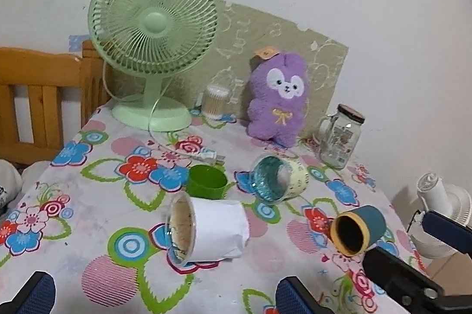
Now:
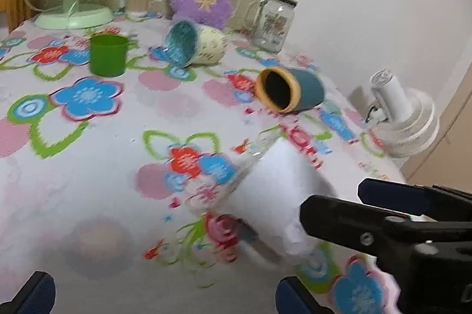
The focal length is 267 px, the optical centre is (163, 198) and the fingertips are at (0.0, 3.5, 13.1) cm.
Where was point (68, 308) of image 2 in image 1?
out of view
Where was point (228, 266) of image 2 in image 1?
out of view
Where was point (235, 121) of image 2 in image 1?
[314, 272]
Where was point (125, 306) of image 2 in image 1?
out of view
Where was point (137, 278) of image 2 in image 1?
out of view
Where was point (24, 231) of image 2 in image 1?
out of view
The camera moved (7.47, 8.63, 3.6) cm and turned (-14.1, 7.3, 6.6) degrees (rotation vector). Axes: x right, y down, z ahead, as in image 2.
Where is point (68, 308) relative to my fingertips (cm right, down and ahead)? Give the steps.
Match in image 1: out of view, so can't triangulate
Depth ≈ 14.4 cm
Right of the camera ≈ -5.8 cm
Down from the camera ≈ 6.7 cm
From the fingertips = (right, down, depth) − fingertips = (-5.8, 6.7, 14.4) − (0.0, 3.5, 13.1) = (-5.8, 3.2, 1.3) cm
Between the fingers? no
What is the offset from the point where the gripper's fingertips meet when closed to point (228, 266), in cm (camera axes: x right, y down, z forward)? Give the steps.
Match in image 1: out of view, so can't triangulate
Depth ≈ 17.9 cm
Right of the camera ≈ 4.5 cm
Down from the camera ≈ 4.8 cm
From the fingertips = (right, down, depth) − fingertips = (4.5, 4.8, 17.9) − (0.0, 3.5, 13.1) = (4.5, 1.3, 4.8) cm
Between the fingers? no
